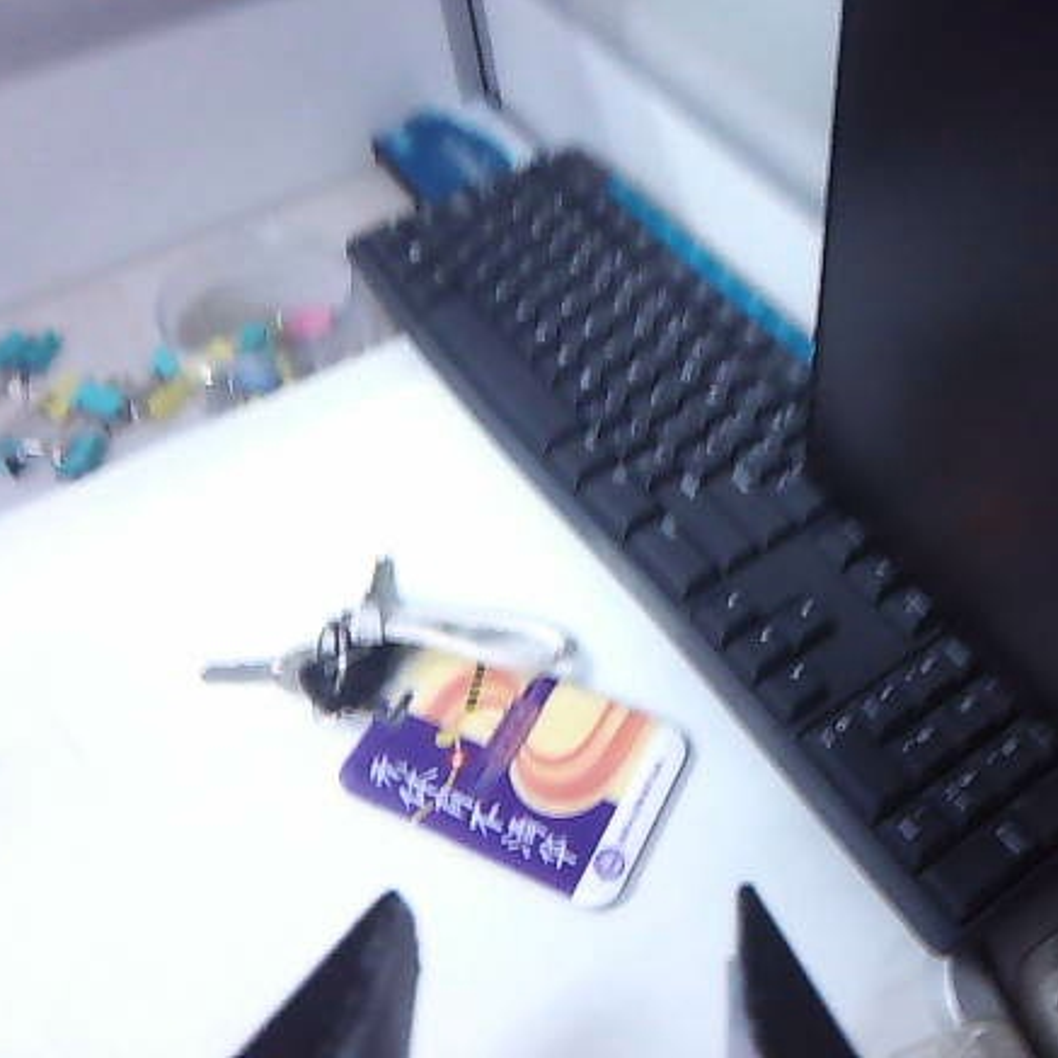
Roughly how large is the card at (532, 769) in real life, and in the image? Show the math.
True span ≈ 10.0 cm
Edges: (409, 709), (650, 827)
Apparent span = √((650 - 409)² + (827 - 709)²) = 268 px
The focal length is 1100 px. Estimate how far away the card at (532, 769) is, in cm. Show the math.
Distance = focal length · true span / apparent span = 1100 · 10.0 / 268 = 41.0 cm
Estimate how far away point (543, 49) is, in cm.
62.4
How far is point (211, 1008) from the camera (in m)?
0.35
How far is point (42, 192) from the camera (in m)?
0.58
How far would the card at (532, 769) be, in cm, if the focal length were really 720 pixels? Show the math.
Distance = focal length · true span / apparent span = 720 · 10.0 / 268 = 26.9 cm
